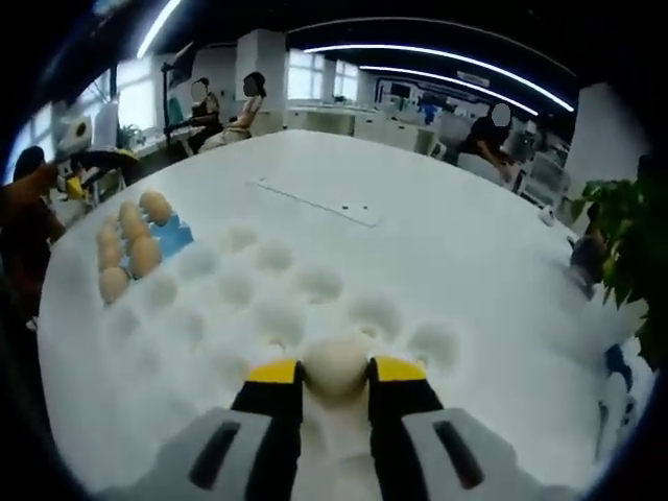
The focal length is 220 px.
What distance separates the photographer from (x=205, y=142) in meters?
1.762

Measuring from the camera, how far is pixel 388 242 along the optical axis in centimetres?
27.7

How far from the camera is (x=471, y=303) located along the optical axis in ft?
0.674

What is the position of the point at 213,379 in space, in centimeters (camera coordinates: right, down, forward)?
(-8.6, 8.6, 11.9)

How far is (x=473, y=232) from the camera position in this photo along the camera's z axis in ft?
1.048

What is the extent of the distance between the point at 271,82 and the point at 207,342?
15.483 ft

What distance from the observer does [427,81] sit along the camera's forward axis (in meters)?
3.804

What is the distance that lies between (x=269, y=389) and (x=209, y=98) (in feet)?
10.217

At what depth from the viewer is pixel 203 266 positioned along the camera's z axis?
7.08 inches

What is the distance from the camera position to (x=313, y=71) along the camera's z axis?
3.867 meters

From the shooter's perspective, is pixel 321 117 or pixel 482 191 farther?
pixel 321 117

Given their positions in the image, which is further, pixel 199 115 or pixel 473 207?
pixel 199 115

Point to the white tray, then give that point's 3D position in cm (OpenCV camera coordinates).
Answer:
[157, 325], at (-14.6, 5.5, 12.8)

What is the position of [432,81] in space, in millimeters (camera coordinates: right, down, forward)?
(2388, -4358, 3733)

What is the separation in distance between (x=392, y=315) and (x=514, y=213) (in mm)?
498

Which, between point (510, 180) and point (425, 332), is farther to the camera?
point (510, 180)

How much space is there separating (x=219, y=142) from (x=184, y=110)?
62.2 centimetres

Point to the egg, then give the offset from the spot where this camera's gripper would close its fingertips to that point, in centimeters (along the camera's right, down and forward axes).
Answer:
(334, 366), offset (-1.2, -0.1, -2.9)

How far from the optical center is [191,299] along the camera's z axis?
151mm
